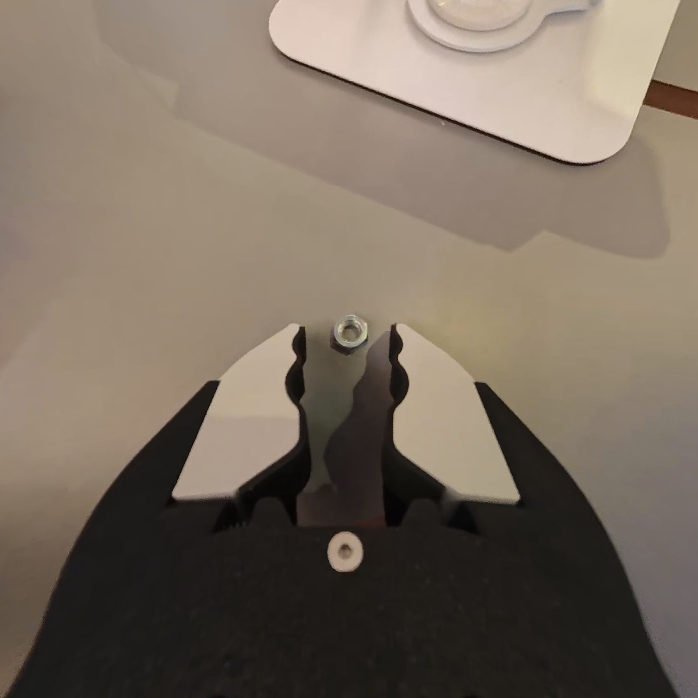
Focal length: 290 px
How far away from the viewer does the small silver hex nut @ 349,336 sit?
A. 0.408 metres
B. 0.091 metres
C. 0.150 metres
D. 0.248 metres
C
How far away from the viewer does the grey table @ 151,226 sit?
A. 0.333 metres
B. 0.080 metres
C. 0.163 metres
C
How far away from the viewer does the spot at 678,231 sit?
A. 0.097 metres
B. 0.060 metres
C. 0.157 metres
C
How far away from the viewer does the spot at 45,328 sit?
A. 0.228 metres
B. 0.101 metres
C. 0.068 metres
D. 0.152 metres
D
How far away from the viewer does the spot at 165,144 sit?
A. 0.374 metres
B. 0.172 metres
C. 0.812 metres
B
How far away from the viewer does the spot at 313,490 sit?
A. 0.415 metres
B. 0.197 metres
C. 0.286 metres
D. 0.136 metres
D
